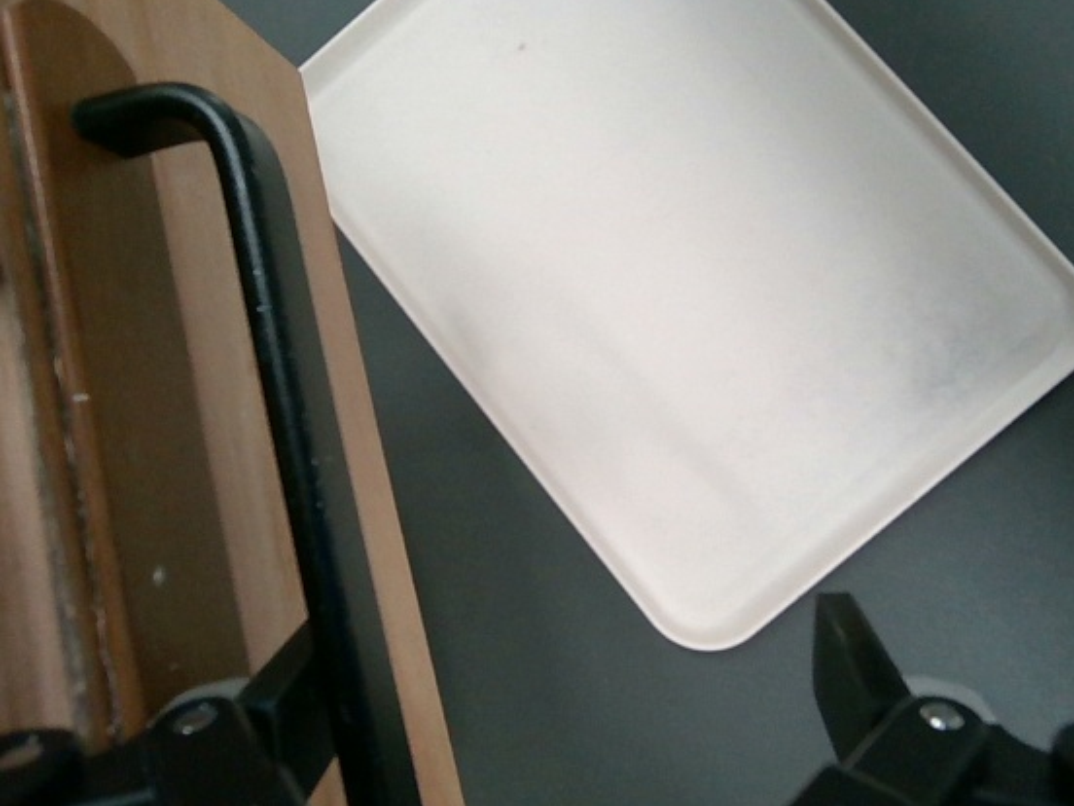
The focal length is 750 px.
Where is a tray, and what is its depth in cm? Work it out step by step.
Pixel: (715, 273)
Edges: (472, 393), (874, 58)
Size in the image = sqrt((874 - 472)^2 + (393 - 58)^2) = 523 px
True size: about 26.9 cm
Depth = focal length * true size / size in the image = 750 * 26.9 / 523 = 38.6 cm
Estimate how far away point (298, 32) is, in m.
0.41
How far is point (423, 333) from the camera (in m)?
0.40
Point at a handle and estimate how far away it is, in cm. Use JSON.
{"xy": [137, 121], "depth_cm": 13.2}
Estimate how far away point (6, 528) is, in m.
0.12
